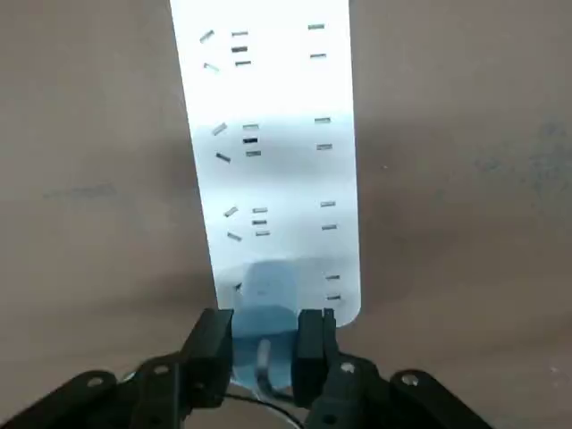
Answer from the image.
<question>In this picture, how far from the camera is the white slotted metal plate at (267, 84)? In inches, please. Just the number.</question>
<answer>6.5</answer>
